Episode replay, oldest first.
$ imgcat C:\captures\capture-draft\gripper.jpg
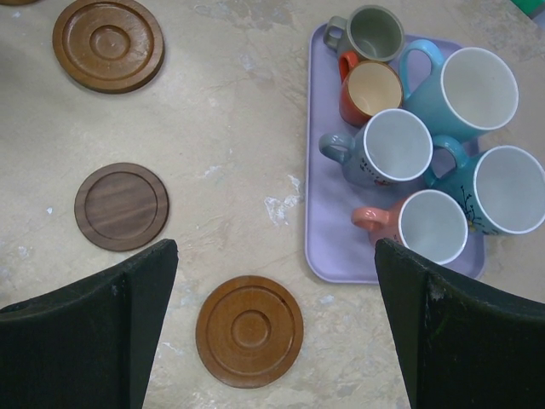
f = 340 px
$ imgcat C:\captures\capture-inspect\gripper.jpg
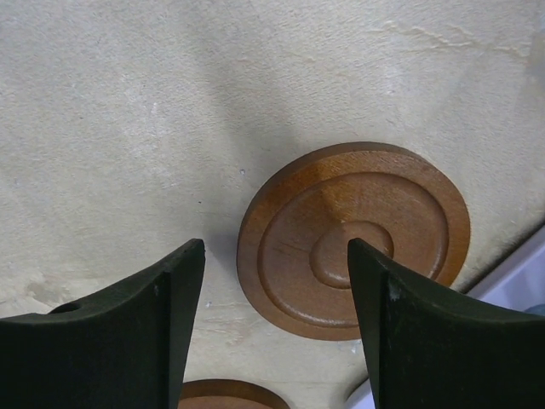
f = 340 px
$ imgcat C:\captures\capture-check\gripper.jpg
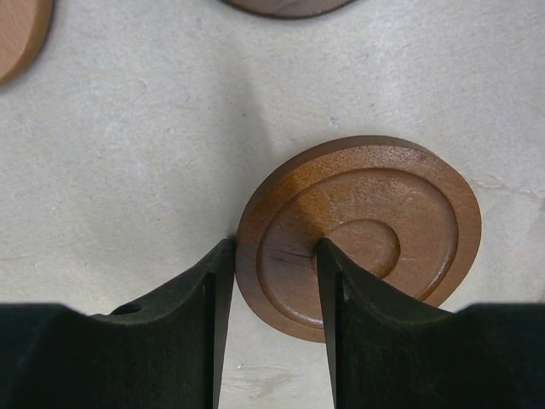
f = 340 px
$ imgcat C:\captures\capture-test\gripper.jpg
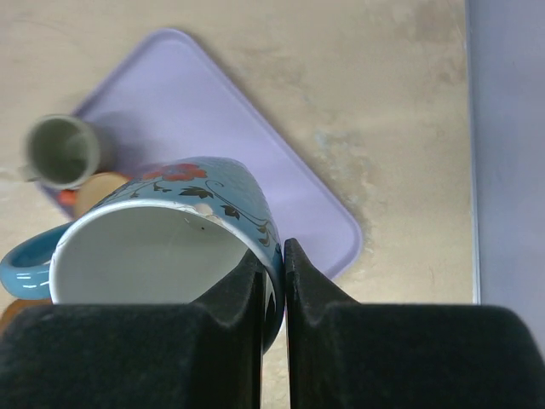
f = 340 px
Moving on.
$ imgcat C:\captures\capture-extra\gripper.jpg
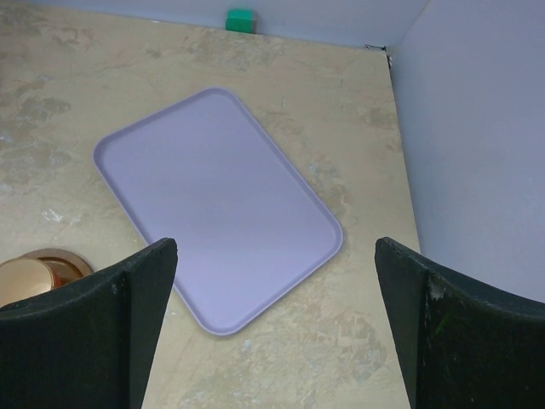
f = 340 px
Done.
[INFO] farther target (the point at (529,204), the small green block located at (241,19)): the small green block located at (241,19)
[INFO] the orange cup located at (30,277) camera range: 327mm
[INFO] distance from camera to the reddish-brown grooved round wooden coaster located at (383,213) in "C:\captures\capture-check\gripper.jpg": 140mm
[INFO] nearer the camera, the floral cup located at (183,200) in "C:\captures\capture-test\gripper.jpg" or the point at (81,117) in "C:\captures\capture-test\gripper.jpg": the floral cup located at (183,200) in "C:\captures\capture-test\gripper.jpg"
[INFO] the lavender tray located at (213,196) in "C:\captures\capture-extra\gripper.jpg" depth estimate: 451mm
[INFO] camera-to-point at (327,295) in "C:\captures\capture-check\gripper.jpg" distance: 113mm
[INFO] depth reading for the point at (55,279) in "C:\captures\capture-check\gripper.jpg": 154mm
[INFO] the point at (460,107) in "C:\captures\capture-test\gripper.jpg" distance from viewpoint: 344mm
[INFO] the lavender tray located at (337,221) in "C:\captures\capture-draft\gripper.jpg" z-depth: 376mm
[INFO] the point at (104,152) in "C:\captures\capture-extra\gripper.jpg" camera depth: 445mm
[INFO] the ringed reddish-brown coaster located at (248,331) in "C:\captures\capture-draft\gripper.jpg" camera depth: 339mm
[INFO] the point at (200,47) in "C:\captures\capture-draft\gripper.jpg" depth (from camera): 378mm
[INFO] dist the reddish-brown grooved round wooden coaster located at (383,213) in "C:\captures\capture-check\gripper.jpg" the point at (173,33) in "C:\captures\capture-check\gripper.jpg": 103mm
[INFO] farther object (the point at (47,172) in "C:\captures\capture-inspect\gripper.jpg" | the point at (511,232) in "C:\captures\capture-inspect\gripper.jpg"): the point at (511,232) in "C:\captures\capture-inspect\gripper.jpg"
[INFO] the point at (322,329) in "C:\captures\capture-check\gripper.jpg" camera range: 170mm
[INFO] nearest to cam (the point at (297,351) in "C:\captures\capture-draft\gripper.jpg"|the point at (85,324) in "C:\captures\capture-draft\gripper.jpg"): the point at (85,324) in "C:\captures\capture-draft\gripper.jpg"
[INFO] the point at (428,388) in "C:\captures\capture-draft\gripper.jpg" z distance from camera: 99mm
